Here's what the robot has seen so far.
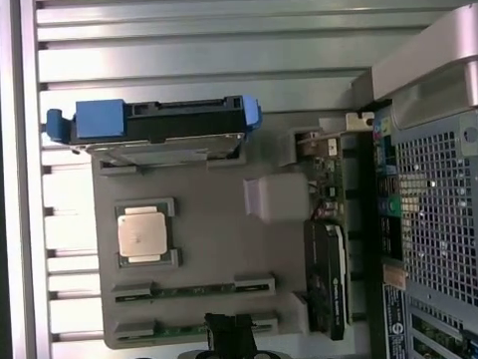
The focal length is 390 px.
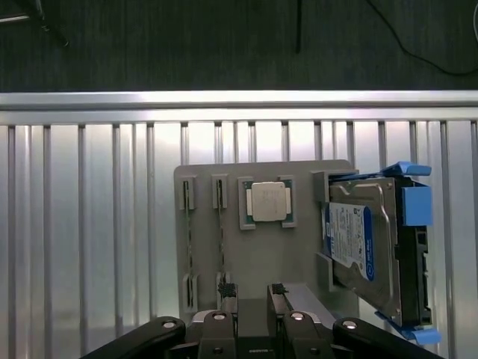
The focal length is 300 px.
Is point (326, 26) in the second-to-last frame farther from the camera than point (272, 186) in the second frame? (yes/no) Yes
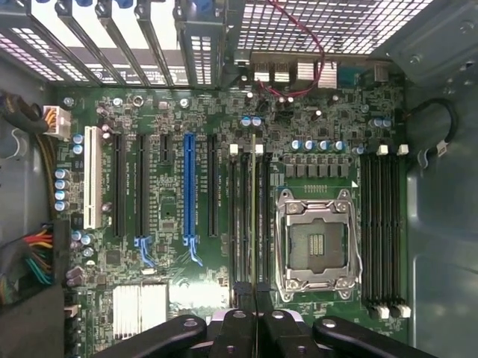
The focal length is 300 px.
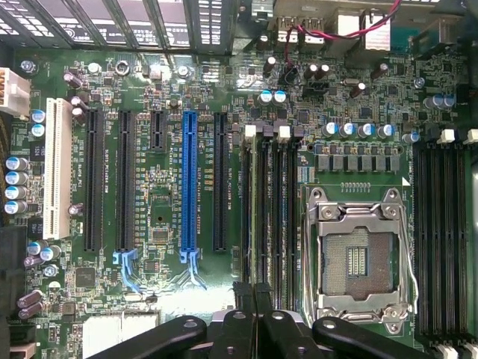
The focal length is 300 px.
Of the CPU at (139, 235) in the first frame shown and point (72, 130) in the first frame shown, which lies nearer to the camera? Point (72, 130) in the first frame shown
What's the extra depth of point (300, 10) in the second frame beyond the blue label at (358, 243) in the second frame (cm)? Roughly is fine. 88 cm
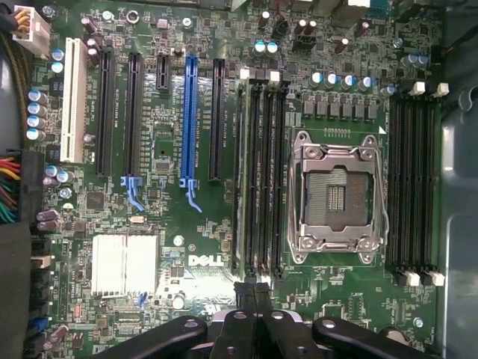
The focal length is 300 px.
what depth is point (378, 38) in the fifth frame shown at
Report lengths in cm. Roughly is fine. 24 cm
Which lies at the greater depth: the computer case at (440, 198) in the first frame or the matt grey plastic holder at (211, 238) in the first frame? The matt grey plastic holder
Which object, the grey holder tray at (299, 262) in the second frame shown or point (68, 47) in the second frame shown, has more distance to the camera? Point (68, 47) in the second frame shown
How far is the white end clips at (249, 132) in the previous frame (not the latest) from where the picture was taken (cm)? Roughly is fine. 19 cm
